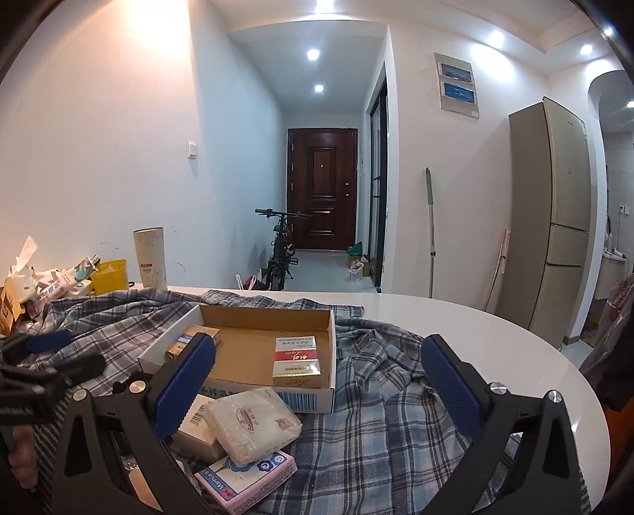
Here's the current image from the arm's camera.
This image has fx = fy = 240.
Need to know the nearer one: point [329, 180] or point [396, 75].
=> point [396, 75]
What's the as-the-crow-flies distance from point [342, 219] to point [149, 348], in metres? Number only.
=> 4.09
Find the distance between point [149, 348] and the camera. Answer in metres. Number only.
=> 0.25
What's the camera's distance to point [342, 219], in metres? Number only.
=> 4.18
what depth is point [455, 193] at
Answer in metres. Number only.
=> 1.38
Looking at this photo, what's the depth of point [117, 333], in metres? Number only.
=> 0.32
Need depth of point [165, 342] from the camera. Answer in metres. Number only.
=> 0.29
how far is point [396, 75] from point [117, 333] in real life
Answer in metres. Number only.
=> 1.88
